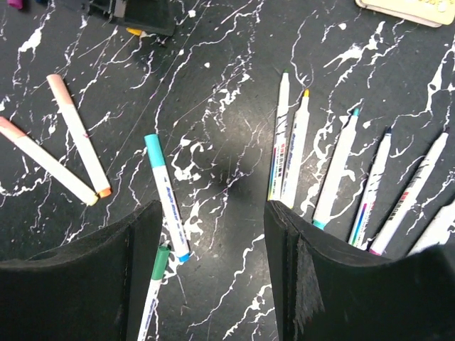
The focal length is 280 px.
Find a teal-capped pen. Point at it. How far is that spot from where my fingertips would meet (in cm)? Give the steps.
Where the fingertips would meet: at (212, 204), depth ≈ 14.9 cm
Teal-capped pen: at (166, 195), depth ≈ 25.7 cm
Forward = object depth - fingertip depth = 25.7 - 14.9 = 10.8 cm
Right of the fingertips ≈ -4.9 cm
Down from the fingertips ≈ 0.4 cm
Distance = √(forward² + right² + down²) = √(10.8² + (-4.9)² + 0.4²) = 11.9 cm
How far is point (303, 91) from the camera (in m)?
0.25
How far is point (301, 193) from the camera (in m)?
0.26
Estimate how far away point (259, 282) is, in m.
0.27
